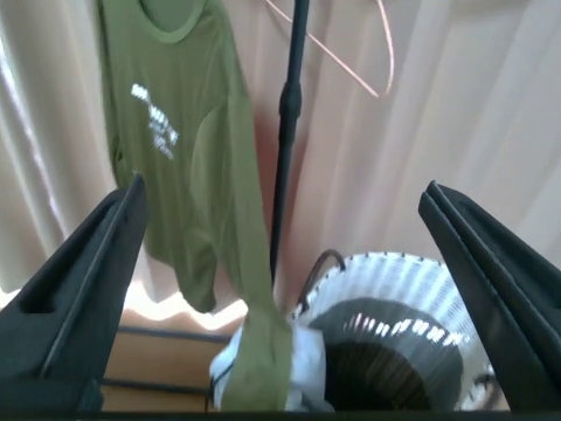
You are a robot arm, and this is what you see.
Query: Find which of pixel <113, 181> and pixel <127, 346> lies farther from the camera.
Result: pixel <127, 346>
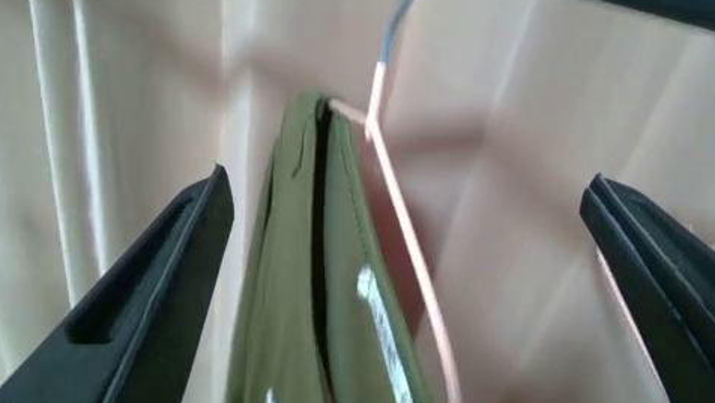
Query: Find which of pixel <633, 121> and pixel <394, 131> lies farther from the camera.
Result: pixel <394, 131>
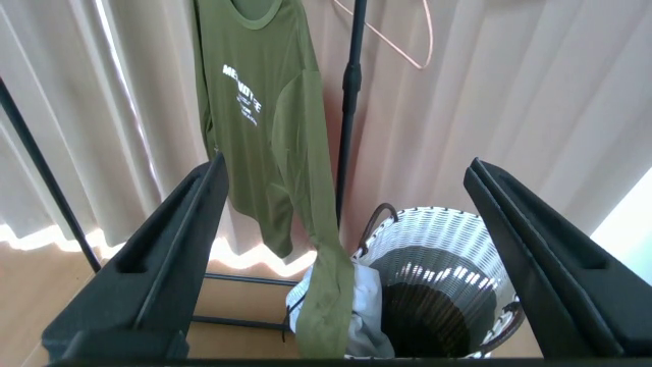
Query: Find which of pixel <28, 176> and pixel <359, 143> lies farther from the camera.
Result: pixel <28, 176>
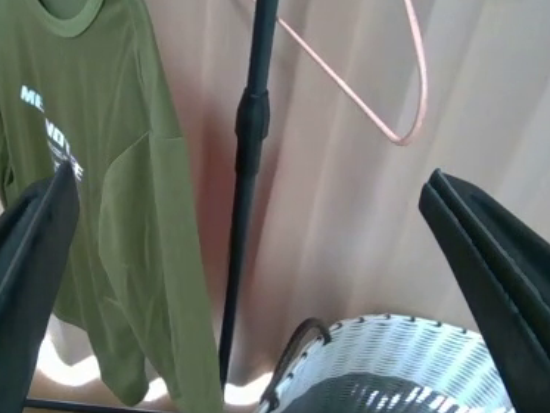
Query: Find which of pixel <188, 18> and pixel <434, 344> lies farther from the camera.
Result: pixel <434, 344>
